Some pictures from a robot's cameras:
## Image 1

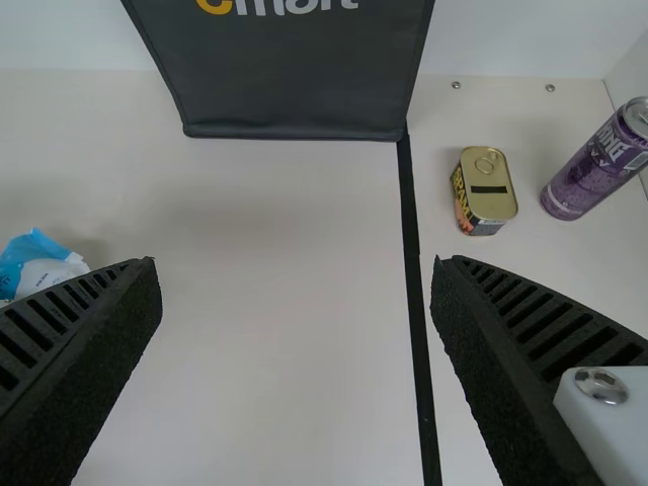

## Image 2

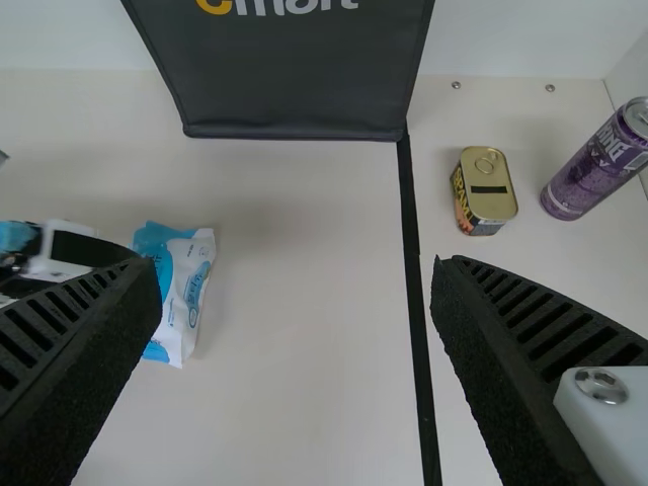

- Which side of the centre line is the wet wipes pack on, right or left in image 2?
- Left
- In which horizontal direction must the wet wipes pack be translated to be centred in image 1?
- Right
